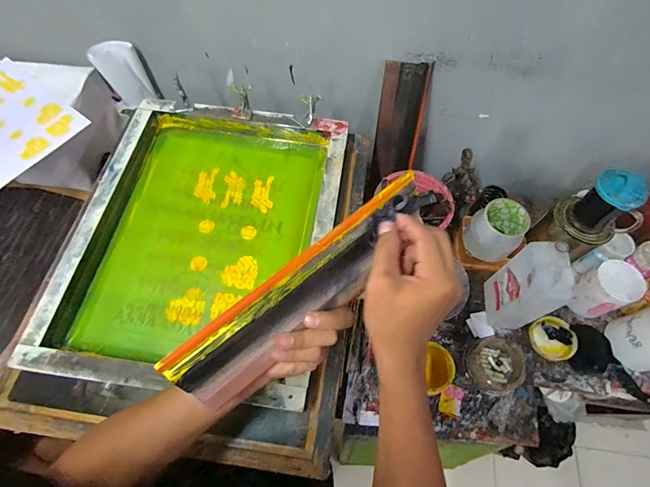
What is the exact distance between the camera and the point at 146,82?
79.4 cm

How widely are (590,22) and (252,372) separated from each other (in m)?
0.754

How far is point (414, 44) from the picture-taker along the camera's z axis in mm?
685

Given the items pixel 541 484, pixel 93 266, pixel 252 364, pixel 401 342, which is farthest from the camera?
pixel 541 484

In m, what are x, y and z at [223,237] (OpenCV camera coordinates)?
(-0.178, -0.009, 0.604)

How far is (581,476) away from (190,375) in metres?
1.616

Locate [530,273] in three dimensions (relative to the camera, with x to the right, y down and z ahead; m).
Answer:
(0.331, 0.049, 0.545)

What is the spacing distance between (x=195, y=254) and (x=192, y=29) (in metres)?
0.472

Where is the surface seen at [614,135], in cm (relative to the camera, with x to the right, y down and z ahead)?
(64.0, -23.9, 74.5)

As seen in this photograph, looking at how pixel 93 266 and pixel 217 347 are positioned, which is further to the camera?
pixel 93 266

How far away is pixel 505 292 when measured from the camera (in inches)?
24.63

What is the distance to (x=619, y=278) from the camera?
0.614 metres

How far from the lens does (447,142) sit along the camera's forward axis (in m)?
0.831

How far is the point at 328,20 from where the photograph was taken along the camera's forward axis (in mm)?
669

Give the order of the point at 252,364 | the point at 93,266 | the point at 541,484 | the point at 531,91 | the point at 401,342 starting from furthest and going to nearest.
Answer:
the point at 541,484, the point at 531,91, the point at 93,266, the point at 252,364, the point at 401,342

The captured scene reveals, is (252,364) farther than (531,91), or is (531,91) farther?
(531,91)

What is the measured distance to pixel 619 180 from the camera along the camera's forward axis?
0.542 meters

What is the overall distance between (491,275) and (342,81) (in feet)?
1.720

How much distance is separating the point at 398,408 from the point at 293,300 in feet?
0.435

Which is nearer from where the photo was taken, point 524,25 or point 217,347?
point 217,347

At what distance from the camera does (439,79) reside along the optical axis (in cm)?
71.0

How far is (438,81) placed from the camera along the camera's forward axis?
0.713 m

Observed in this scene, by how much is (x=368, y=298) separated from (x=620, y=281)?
59.2cm
